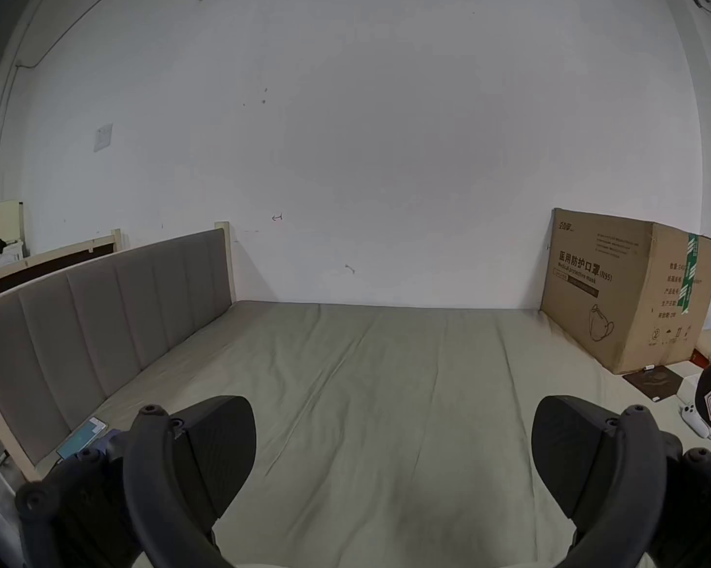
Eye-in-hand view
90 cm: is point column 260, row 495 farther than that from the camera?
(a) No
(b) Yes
(a) No
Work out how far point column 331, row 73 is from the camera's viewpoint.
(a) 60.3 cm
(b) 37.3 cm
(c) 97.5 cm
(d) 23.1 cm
(c) 97.5 cm
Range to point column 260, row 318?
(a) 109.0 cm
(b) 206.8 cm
(a) 109.0 cm
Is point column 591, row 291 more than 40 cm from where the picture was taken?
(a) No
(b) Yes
(b) Yes
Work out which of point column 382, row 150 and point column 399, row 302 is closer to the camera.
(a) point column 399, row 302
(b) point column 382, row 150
(b) point column 382, row 150
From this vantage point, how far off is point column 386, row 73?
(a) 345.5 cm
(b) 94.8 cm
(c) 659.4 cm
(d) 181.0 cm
(b) 94.8 cm
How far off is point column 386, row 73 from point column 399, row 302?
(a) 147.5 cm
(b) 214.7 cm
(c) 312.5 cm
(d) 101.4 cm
(d) 101.4 cm
